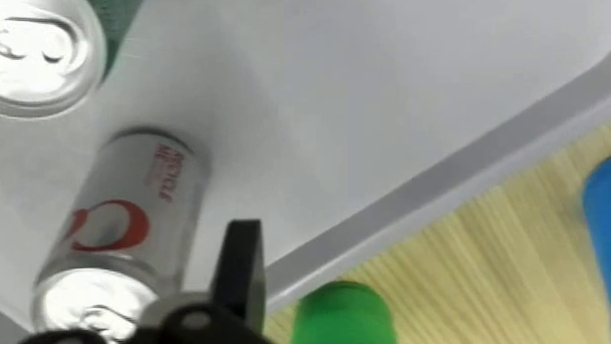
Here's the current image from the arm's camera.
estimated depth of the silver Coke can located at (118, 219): 29.6 centimetres
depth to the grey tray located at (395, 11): 32.5 centimetres
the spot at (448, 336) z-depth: 44.3 centimetres
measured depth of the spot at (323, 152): 36.6 centimetres
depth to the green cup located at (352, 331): 38.4 centimetres
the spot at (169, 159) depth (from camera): 34.3 centimetres
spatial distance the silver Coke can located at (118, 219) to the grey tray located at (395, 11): 15.0 centimetres
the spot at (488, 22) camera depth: 32.8 centimetres
